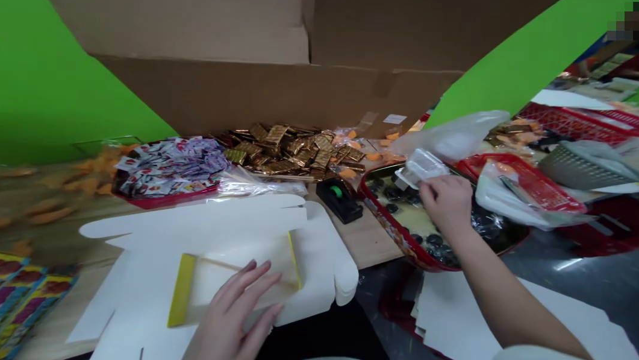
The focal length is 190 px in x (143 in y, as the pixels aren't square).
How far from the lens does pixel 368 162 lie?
64.1 centimetres

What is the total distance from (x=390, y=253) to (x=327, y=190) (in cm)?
24.3

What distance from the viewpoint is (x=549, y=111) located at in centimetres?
82.9

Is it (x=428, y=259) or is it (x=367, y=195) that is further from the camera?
(x=367, y=195)

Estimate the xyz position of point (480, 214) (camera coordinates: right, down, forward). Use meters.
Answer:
(0.425, 0.120, 0.476)

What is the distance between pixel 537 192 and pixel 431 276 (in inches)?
20.53

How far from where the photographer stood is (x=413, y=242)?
15.60 inches

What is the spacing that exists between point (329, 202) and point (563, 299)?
0.692 metres

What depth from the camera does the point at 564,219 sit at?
41.1cm

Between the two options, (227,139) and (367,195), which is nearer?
(367,195)

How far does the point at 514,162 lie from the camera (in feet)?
2.095

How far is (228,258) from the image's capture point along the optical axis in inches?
17.29

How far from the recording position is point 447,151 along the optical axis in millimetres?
524

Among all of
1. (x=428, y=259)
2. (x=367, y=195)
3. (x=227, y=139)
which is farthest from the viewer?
(x=227, y=139)

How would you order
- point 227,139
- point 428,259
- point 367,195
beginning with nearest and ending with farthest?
point 428,259 → point 367,195 → point 227,139

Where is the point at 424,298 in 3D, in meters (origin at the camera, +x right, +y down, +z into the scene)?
(0.246, 0.364, 0.441)

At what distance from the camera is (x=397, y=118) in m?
0.634

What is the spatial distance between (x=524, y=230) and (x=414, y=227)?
0.255 metres

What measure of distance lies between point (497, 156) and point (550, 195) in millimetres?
230

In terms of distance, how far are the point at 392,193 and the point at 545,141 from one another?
2.915 feet

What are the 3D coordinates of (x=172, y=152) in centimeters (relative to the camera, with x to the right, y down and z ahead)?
(-41.7, -10.5, 57.5)

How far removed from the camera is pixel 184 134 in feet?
2.198
